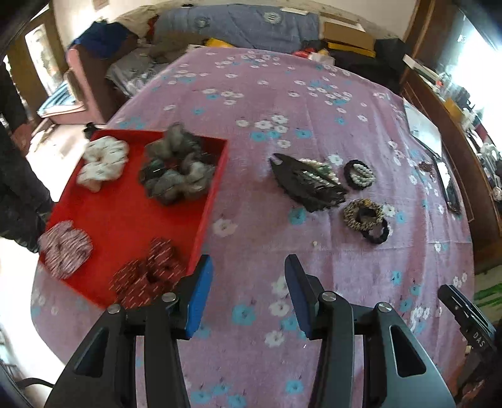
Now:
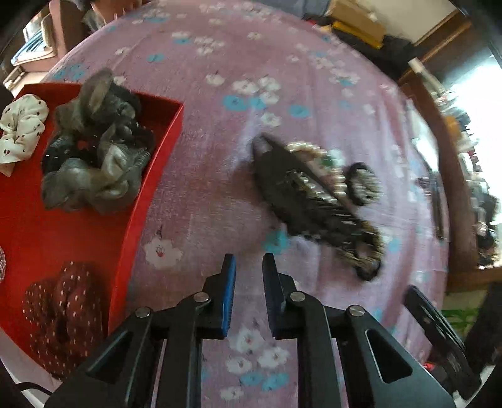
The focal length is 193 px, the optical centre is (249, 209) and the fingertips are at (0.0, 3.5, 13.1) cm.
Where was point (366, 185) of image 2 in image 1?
[362, 174]
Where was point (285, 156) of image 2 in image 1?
[296, 163]
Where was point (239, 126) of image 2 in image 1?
[264, 150]
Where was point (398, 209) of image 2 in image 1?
[398, 190]
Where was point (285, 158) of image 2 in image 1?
[296, 165]
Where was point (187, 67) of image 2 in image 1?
[221, 116]
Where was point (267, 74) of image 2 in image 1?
[276, 113]
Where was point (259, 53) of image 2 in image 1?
[268, 97]
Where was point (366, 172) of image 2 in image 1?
[360, 165]
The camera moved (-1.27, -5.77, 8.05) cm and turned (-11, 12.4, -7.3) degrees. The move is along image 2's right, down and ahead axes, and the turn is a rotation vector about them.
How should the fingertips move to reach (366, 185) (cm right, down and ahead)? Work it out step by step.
In image 1: (362, 174)
Lens distortion: noticeable, but triangulation still works here
With the camera's turn undone = (362, 174) rotated by (11, -12.4, 7.3) degrees = (321, 151)
Shift in x = 321 - 366 = -45 px
Pixels from centre = 321 - 249 = 72 px
Depth = (focal length × move right - pixels from centre × move ahead) / shift = (193 × (-1.27) - 72 × 8.05) / (-45) = (-245.11 - 579.6) / (-45) = -824.71 / (-45) = 18.3 cm
Right of the camera ≈ 12.9 cm
Down from the camera ≈ -2.6 cm
Offset = (right, down, depth) - fingertips = (12.9, -2.6, 18.3) - (0.0, 3.5, 13.1) = (12.9, -6.1, 5.2) cm
Between the fingers? no
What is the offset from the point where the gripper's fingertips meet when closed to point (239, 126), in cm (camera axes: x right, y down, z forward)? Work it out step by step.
In image 1: (264, 150)
Lens distortion: too large to triangulate
Depth ≈ 16.4 cm
Right of the camera ≈ -0.9 cm
Down from the camera ≈ -7.5 cm
Offset = (right, down, depth) - fingertips = (-0.9, -7.5, 16.4) - (0.0, 3.5, 13.1) = (-0.9, -11.0, 3.3) cm
Between the fingers? no
